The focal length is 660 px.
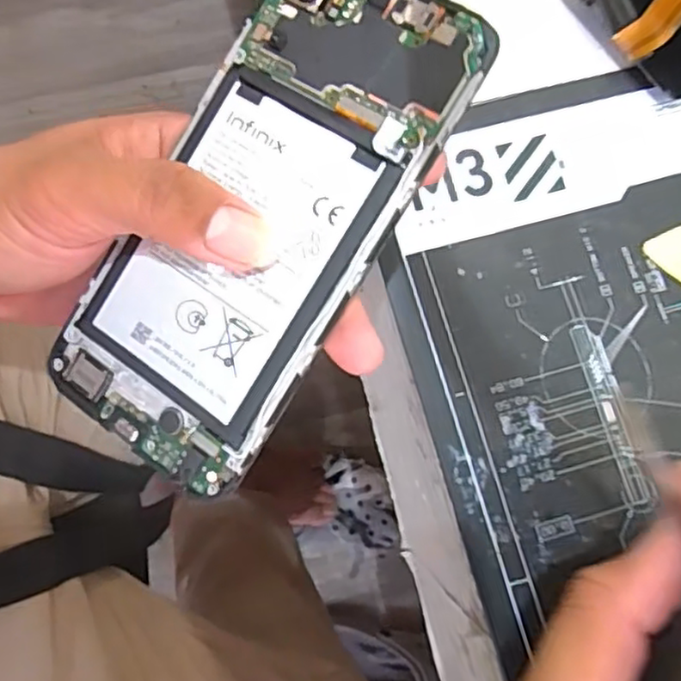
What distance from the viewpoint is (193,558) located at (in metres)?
0.70

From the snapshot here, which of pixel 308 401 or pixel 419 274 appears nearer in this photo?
pixel 419 274

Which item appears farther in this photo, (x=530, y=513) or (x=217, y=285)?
(x=530, y=513)

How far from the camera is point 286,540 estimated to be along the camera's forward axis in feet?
2.44

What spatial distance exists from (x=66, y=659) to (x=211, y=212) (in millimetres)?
352

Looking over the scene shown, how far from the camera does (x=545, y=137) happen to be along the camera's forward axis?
0.27 meters

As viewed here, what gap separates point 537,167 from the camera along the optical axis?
0.27 m

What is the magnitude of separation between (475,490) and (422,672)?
0.80m

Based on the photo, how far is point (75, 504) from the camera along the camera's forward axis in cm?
51.9

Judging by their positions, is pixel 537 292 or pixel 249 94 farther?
pixel 537 292

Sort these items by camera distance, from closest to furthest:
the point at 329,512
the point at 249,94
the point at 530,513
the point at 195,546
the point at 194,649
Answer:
the point at 249,94
the point at 530,513
the point at 194,649
the point at 195,546
the point at 329,512

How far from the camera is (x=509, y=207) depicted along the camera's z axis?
265 mm

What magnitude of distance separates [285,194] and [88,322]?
75 mm

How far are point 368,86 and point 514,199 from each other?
0.336 ft

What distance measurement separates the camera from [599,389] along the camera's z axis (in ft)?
0.87

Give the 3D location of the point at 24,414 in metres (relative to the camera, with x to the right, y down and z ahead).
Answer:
(-0.206, 0.046, 0.430)

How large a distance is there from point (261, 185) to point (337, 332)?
1.93 inches

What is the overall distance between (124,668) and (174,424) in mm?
321

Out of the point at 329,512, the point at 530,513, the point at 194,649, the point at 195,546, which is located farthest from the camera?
the point at 329,512

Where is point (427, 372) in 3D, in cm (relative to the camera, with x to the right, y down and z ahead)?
(3.2, 1.0, 26.0)

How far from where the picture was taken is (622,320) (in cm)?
26.7

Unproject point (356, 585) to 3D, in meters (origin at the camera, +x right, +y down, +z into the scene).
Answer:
(0.018, 0.339, 1.032)

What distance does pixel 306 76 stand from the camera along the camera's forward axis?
7.43 inches
